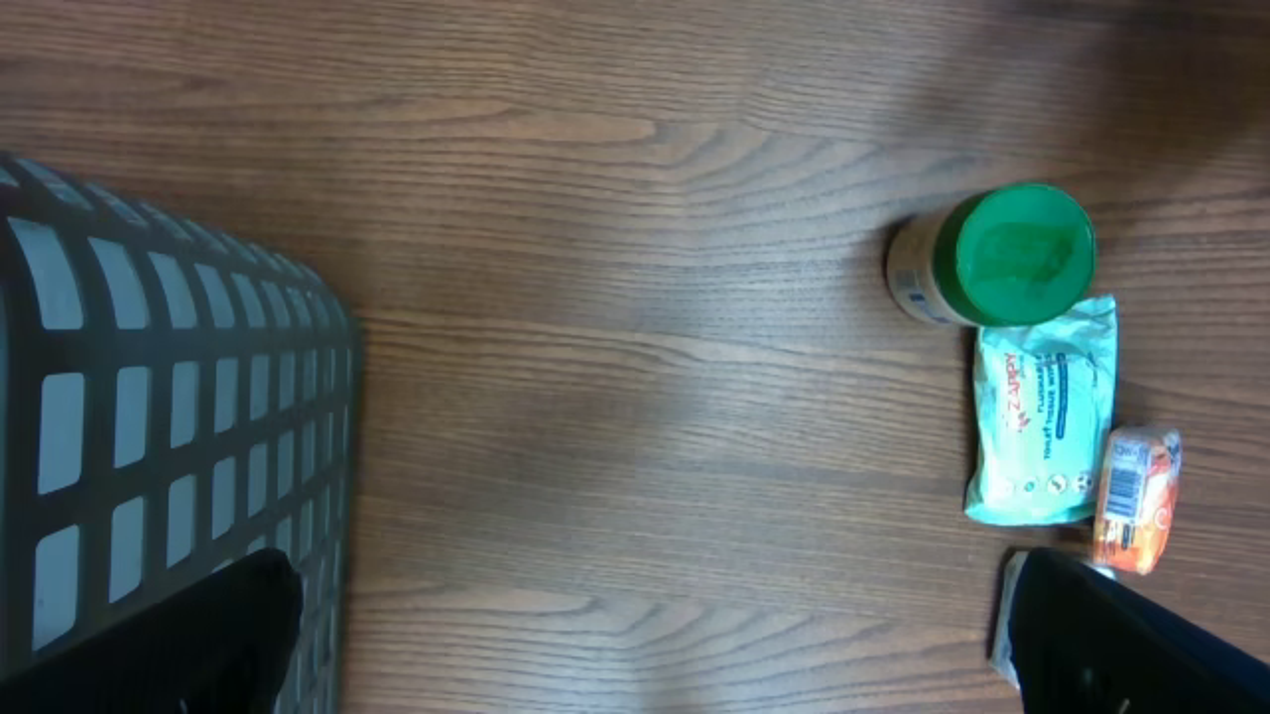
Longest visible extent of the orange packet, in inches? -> 3.2
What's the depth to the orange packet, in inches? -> 13.6
